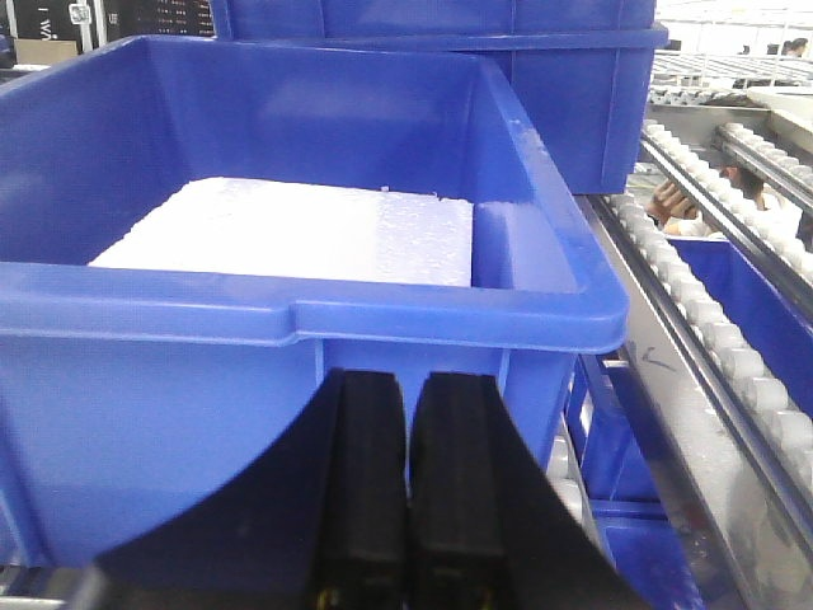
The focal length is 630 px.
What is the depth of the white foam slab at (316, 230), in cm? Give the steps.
True span ≈ 24.4 cm
Endpoints: (140, 220), (471, 239)
Span in the image = √((471 − 140)² + (239 − 220)²) = 332 px
Distance = focal length × true span / span in the image = 630 × 24.4 / 332 = 46.3 cm
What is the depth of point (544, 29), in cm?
61.5
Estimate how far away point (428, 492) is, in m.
0.082
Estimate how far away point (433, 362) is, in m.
0.228
